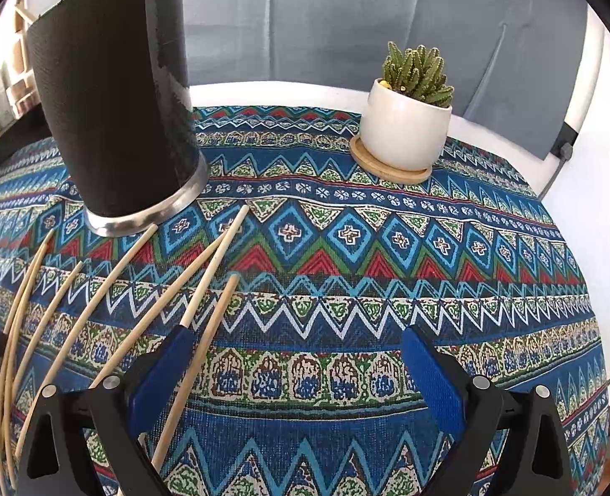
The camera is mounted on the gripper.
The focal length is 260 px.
For this image, determine the depth of the spot at 169,266. In centimeters, please. Number only.
13.5
Find the distance between the spot at 251,232 and the camera. In centimeters, please. Number only.
15.6
What's the distance from my viewpoint to the spot at 286,367? In centimeters, please. Number only.
10.8
Which is the more faraway one, the spot at 273,104 or the spot at 398,307?
spot at 273,104
